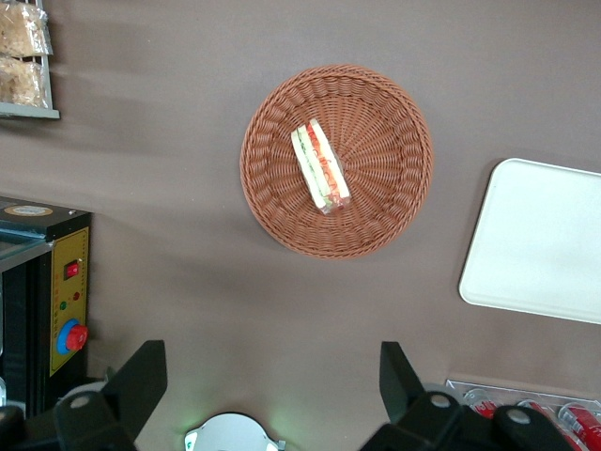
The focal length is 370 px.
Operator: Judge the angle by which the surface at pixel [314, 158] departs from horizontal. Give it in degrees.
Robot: 43
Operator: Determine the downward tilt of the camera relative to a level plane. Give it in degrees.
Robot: 77
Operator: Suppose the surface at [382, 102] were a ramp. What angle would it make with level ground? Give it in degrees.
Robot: 63
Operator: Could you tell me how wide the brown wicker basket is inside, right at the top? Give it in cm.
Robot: 27.3
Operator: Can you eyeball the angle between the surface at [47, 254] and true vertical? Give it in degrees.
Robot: 3
